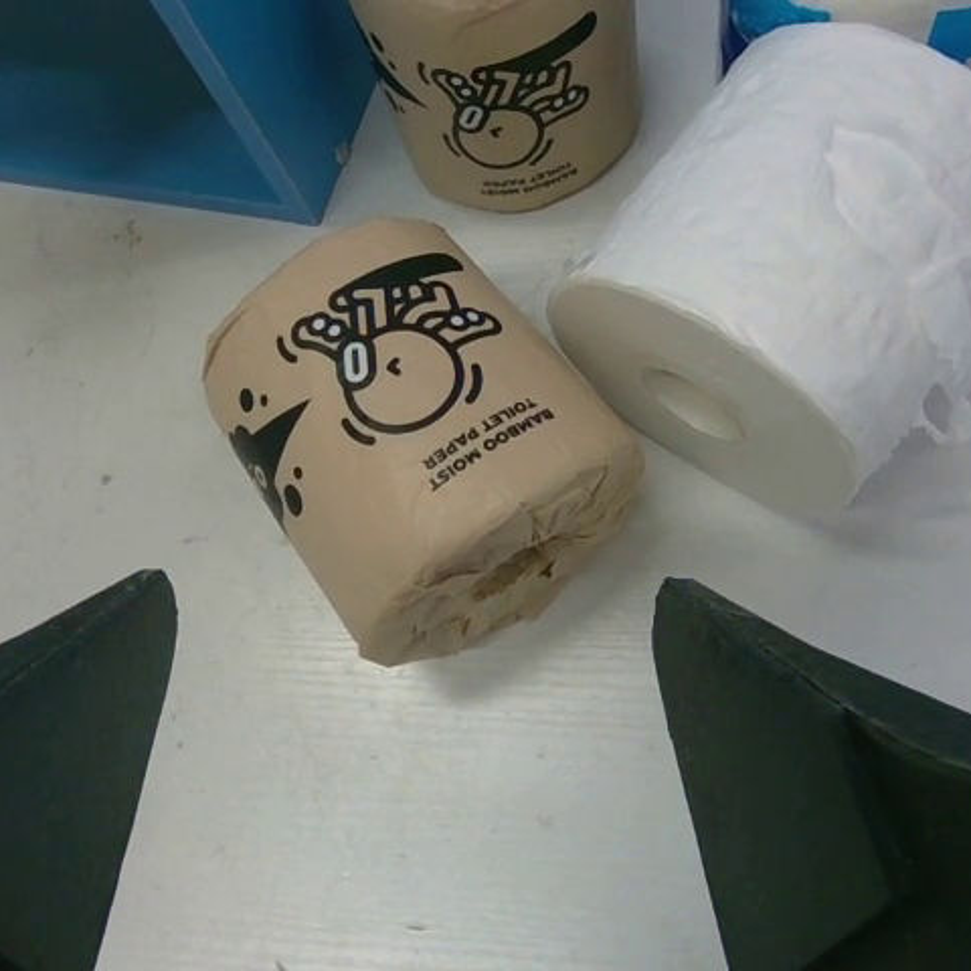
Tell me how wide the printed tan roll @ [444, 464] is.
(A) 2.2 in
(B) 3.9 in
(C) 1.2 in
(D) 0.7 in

(B) 3.9 in

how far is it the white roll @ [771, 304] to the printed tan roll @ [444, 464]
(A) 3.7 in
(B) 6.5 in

(A) 3.7 in

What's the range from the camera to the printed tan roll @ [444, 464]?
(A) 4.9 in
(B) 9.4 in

(B) 9.4 in

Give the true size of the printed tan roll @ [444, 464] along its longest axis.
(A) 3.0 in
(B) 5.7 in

(B) 5.7 in

